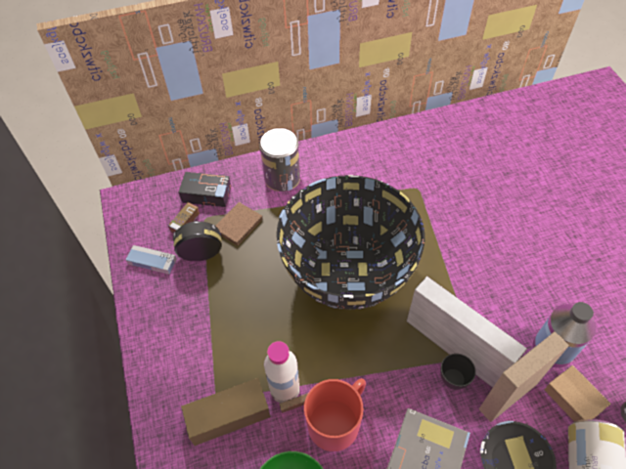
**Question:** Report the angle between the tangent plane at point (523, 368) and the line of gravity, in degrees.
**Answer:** 90

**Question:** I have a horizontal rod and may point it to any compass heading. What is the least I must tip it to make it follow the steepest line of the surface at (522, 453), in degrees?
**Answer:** 0

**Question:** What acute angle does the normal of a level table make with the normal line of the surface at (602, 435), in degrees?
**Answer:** 8

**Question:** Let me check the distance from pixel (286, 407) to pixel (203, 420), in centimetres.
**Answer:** 12.7

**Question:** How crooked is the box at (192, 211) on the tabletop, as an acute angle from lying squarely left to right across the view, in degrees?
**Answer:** 60

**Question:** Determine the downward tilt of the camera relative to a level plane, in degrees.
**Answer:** 56

